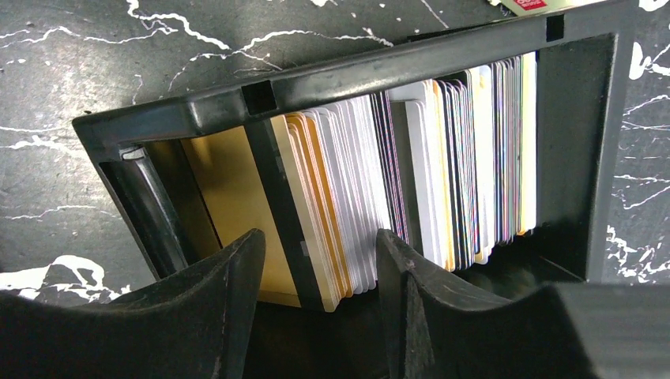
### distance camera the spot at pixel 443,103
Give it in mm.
130

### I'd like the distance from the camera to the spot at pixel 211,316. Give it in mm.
78

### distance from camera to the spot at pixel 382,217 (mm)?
143

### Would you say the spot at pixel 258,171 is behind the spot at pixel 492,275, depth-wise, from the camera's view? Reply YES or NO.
NO

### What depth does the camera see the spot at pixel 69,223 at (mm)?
146

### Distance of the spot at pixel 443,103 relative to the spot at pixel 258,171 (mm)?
74

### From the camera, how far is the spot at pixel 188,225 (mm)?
120

